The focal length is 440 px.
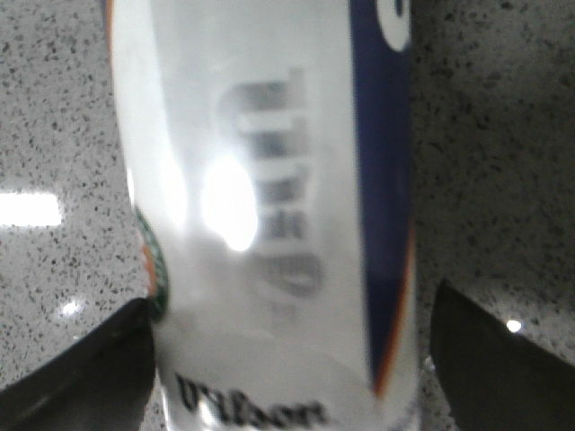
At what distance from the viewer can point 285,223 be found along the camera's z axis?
0.275 ft

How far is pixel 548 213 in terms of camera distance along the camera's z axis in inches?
5.66

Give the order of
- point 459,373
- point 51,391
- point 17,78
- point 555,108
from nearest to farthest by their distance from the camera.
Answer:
point 51,391 → point 459,373 → point 555,108 → point 17,78

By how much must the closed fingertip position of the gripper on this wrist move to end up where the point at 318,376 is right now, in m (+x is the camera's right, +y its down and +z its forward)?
(0.004, 0.003, -0.026)

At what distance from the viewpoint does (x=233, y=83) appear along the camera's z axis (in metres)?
0.079

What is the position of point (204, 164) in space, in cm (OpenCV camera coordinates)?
(-1.5, -0.8, 8.3)

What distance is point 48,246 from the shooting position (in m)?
0.202

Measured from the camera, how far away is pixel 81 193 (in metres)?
0.190

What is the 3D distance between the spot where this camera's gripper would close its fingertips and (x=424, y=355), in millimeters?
74

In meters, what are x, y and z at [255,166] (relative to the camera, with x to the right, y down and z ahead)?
(-0.005, -0.007, 0.082)

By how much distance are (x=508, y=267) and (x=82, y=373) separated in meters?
0.133

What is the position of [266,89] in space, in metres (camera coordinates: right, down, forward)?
(-0.003, -0.021, 0.079)

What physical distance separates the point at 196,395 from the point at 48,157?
140mm

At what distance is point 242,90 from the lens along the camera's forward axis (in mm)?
79

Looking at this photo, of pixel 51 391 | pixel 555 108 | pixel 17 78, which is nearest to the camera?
pixel 51 391

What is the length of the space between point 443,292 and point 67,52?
0.164 meters

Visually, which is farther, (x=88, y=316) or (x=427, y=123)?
(x=88, y=316)

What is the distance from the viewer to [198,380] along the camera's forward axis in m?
0.095

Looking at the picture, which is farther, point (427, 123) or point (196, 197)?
point (427, 123)

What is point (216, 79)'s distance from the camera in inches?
3.12

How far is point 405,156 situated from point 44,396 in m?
0.079

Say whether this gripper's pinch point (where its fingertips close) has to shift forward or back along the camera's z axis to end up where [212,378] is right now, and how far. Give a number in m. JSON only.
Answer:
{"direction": "back", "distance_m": 0.024}

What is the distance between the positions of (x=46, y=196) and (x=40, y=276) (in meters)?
0.040

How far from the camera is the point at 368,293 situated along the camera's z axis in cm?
9.0

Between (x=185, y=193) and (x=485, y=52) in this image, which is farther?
(x=485, y=52)

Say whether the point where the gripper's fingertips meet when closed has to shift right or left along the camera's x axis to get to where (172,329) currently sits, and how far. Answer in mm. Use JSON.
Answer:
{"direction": "left", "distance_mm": 27}

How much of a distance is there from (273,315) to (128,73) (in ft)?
0.181
